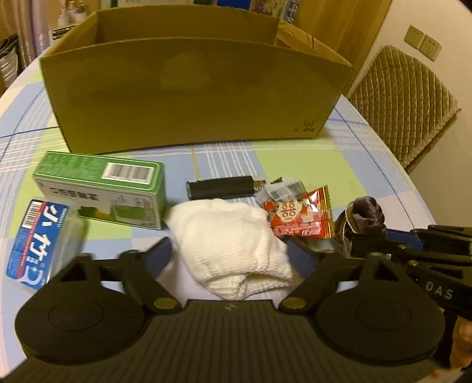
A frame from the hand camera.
Would the white cloth make it through a 0.027 meters-wide passage?
Answer: Nope
Give the 3D distance separating the white cloth seen at (227,245) and the cardboard box seen at (120,190). [m]
Answer: 0.082 meters
